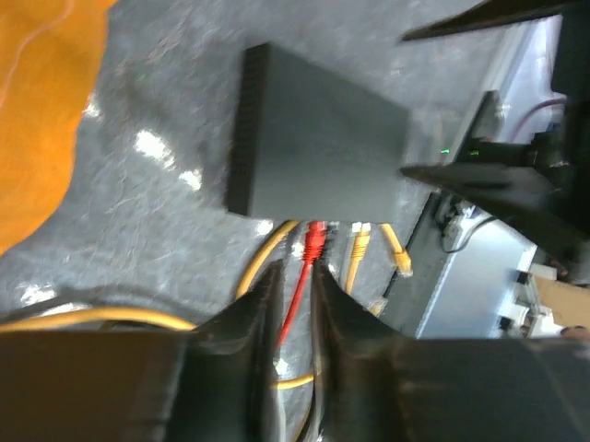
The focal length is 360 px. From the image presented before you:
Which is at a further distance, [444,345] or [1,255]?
[1,255]

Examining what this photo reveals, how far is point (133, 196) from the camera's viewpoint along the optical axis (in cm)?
18.8

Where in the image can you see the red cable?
(288, 322)

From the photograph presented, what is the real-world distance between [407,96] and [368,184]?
4.85 inches

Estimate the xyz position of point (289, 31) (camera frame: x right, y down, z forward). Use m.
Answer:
(-0.007, -0.125, 0.234)

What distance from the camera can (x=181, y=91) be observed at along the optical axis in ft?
0.63

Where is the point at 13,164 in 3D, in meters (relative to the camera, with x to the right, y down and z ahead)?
(-0.099, -0.020, 0.123)

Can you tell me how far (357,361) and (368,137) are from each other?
0.822 ft

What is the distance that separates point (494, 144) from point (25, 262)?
0.47 metres

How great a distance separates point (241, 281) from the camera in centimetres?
25.1

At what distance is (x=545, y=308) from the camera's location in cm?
95.6

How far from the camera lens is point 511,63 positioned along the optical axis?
512 mm

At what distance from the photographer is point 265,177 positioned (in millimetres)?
213

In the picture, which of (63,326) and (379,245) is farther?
(379,245)

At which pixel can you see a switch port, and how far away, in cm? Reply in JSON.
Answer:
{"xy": [315, 217], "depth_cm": 25.0}

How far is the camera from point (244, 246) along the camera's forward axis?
0.25 m

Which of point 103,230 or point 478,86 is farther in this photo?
point 478,86

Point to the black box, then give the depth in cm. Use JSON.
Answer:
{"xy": [323, 138], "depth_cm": 24.1}

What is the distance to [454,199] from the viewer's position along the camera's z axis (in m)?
0.45

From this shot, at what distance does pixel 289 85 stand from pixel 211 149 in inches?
2.36
